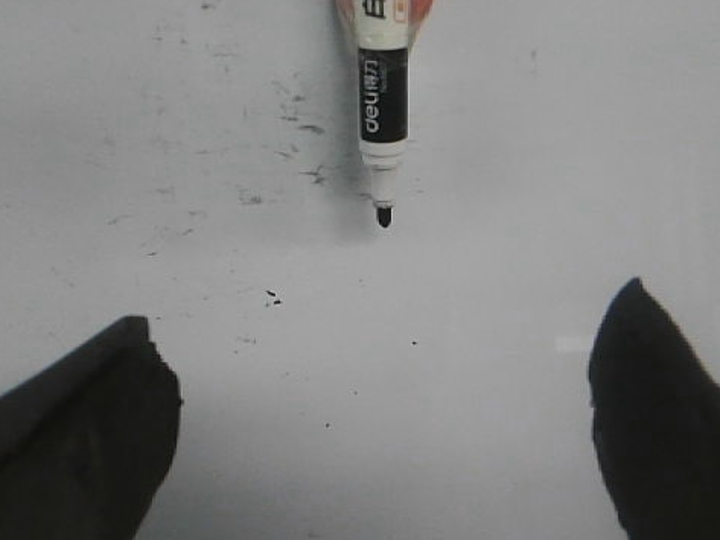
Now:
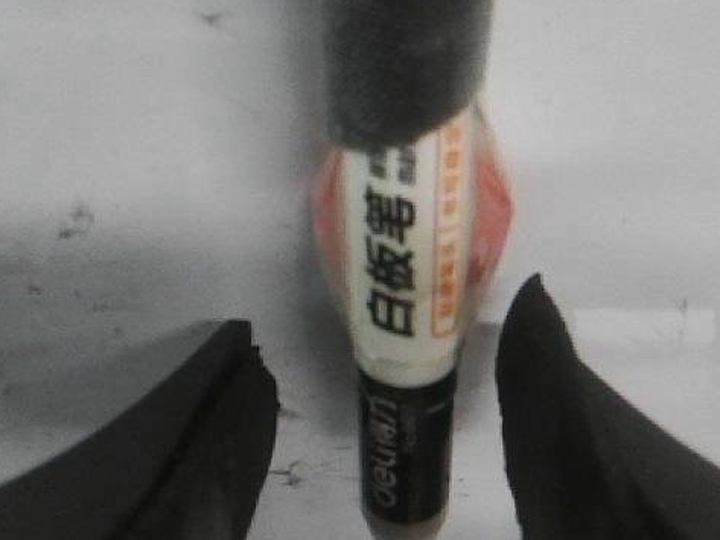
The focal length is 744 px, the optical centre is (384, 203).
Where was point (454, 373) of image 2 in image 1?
[406, 50]
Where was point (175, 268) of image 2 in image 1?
[261, 30]
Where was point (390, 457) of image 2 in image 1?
[374, 97]
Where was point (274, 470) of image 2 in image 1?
[308, 172]
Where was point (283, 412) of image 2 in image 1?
[314, 129]
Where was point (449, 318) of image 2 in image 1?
[402, 13]
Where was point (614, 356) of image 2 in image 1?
[498, 92]
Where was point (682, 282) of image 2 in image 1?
[530, 41]
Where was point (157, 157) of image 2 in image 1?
out of view
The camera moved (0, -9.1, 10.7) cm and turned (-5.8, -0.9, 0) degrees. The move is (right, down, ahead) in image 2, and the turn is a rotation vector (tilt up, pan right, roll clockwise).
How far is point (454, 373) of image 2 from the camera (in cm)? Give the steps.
In image 1: (406, 50)
Lens distortion: small
With the camera's turn undone = (406, 50) rotated by (5.8, 0.9, 0) degrees = (418, -31)
Disparity in y = -31 − 373 = -404 px
Pixels from centre = -31 − 203 = -234 px
Depth = (focal length × move down − pixels from centre × move ahead) / disparity = (744 × (-9.1) − (-234) × 10.7) / (-404) = (-6770.4 − (-2503.8)) / (-404) = -4266.6 / (-404) = 10.6 cm
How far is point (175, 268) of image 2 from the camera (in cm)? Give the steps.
In image 1: (261, 30)
Lens distortion: small
With the camera's turn undone = (261, 30) rotated by (5.8, 0.9, 0) degrees = (270, -51)
Disparity in y = -51 − 268 = -319 px
Pixels from centre = -51 − 203 = -254 px
Depth = (focal length × move down − pixels from centre × move ahead) / disparity = (744 × (-9.1) − (-254) × 10.7) / (-319) = (-6770.4 − (-2717.8)) / (-319) = -4052.6 / (-319) = 12.7 cm
